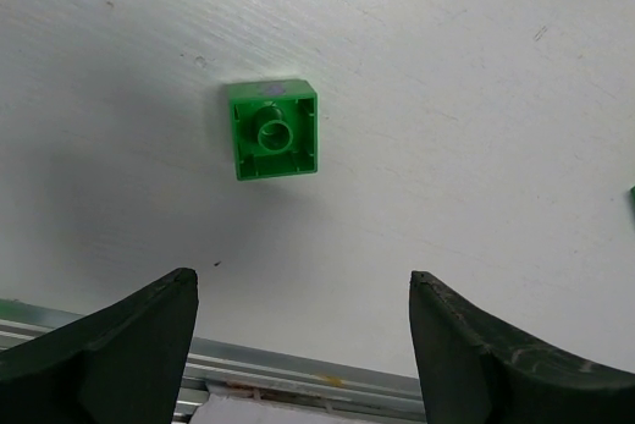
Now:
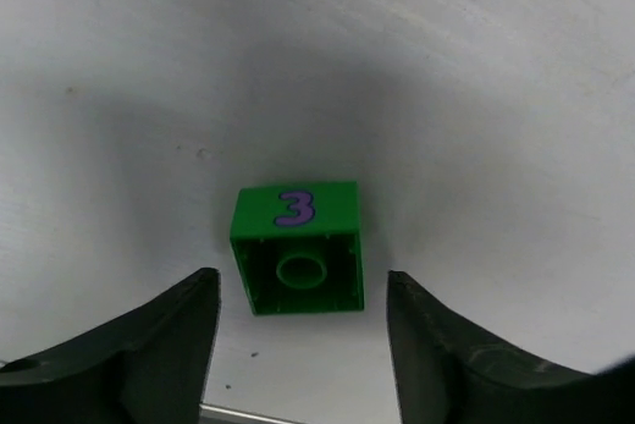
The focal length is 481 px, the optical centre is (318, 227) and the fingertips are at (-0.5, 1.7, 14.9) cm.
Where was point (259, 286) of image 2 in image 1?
[242, 155]
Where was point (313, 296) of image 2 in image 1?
[282, 159]
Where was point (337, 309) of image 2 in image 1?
[299, 171]
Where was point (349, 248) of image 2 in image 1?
[309, 113]
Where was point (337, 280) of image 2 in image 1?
[299, 144]
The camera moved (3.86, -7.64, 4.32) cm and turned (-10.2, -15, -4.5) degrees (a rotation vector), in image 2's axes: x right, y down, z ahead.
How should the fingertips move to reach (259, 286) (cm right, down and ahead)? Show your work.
Match in image 1: (242, 155)
Lens distortion: small
Without the rotation = (242, 155) rotated by (10.2, 15, 4.5) degrees = (378, 63)
Parallax in y = 63 − 286 = -223 px
Pixels from centre = 63 − 227 = -164 px
Depth = (focal length × move down − pixels from centre × move ahead) / parallax = (481 × (-7.64) − (-164) × 4.32) / (-223) = (-3674.84 − (-708.48)) / (-223) = -2966.36 / (-223) = 13.3 cm
Right of the camera = (x − centre x) × depth / focal length = (259 − 318) × 13.3 / 481 = -1.6 cm
Down from the camera = (y − centre y) × depth / focal length = (286 − 227) × 13.3 / 481 = 1.6 cm
Offset = (right, down, depth) − fingertips = (-1.6, 1.6, 13.3) − (-0.5, 1.7, 14.9) = (-1.1, -0.1, -1.6) cm
Would closing now pinch that exact spot? maybe
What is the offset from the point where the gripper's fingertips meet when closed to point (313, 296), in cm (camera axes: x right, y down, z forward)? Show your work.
Match in image 1: (282, 159)
Lens distortion: small
Without the rotation = (282, 159) rotated by (10.2, 15, 4.5) degrees = (420, 68)
Parallax in y = 68 − 296 = -228 px
Pixels from centre = 68 − 227 = -159 px
Depth = (focal length × move down − pixels from centre × move ahead) / parallax = (481 × (-7.64) − (-159) × 4.32) / (-228) = (-3674.84 − (-686.88)) / (-228) = -2987.96 / (-228) = 13.1 cm
Right of the camera = (x − centre x) × depth / focal length = (313 − 318) × 13.1 / 481 = -0.1 cm
Down from the camera = (y − centre y) × depth / focal length = (296 − 227) × 13.1 / 481 = 1.9 cm
Offset = (right, down, depth) − fingertips = (-0.1, 1.9, 13.1) − (-0.5, 1.7, 14.9) = (0.4, 0.2, -1.8) cm
Would closing now pinch that exact spot? maybe
